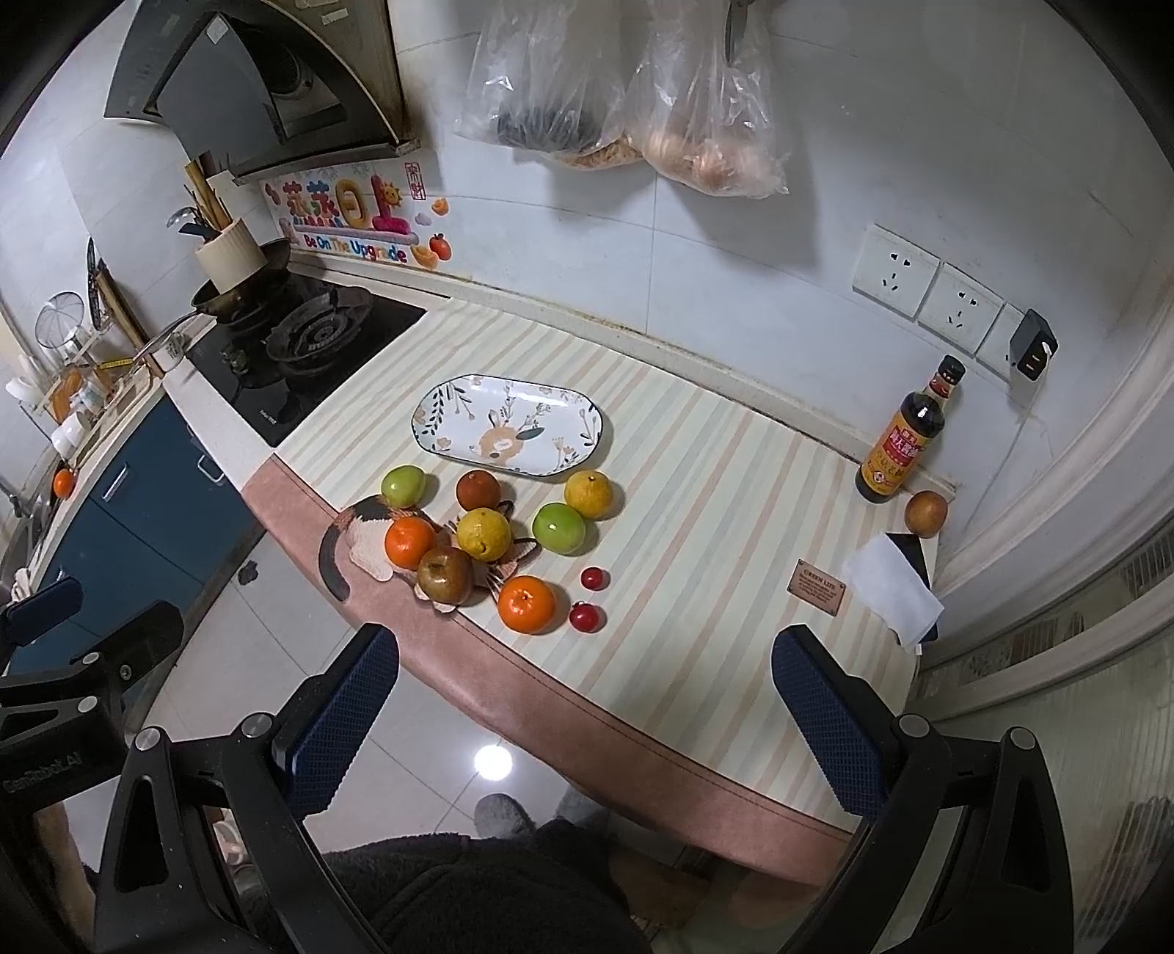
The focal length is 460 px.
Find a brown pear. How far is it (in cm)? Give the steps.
Pixel: (445, 574)
Endpoints: (422, 557), (471, 594)
Size in the image = sqrt((471 - 422)^2 + (594 - 557)^2) = 61 px
True size: about 6.8 cm
Depth = focal length * true size / size in the image = 460 * 6.8 / 61 = 51.3 cm
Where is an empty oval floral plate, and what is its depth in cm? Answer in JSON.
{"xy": [511, 426], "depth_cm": 63.6}
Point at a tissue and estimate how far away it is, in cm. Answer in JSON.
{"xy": [892, 588], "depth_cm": 47.6}
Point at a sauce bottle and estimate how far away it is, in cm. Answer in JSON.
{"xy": [907, 441], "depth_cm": 45.5}
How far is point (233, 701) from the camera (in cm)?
110.3
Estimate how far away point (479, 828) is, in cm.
92.3
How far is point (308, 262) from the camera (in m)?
1.022
